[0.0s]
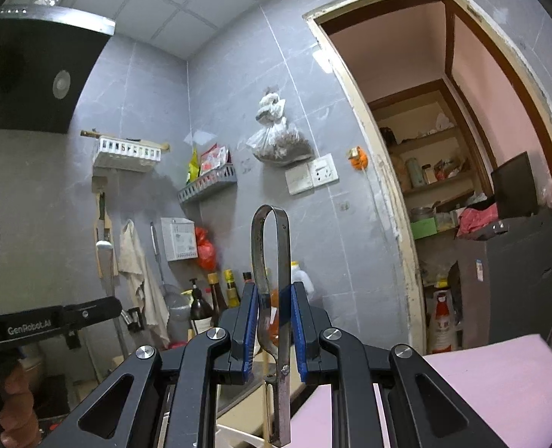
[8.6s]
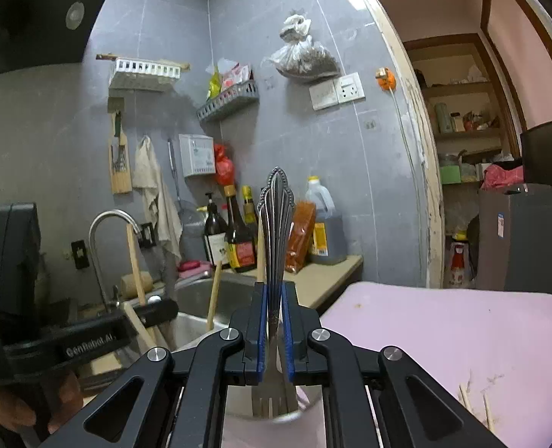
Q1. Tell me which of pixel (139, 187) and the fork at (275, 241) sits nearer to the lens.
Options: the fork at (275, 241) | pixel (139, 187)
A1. the fork at (275, 241)

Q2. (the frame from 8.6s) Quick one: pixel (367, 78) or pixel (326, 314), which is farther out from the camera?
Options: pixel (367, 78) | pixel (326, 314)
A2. pixel (367, 78)

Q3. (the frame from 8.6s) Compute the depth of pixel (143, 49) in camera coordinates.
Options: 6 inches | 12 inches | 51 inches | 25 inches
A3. 25 inches

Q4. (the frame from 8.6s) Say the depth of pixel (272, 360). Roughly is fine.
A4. 4 inches

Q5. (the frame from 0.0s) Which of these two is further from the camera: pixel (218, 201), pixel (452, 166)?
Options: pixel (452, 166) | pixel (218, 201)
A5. pixel (452, 166)

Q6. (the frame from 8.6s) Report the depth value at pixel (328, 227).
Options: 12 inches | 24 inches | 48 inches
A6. 24 inches

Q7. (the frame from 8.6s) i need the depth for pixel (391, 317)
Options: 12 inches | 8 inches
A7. 12 inches

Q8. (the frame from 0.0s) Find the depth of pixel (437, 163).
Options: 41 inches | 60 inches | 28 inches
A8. 60 inches

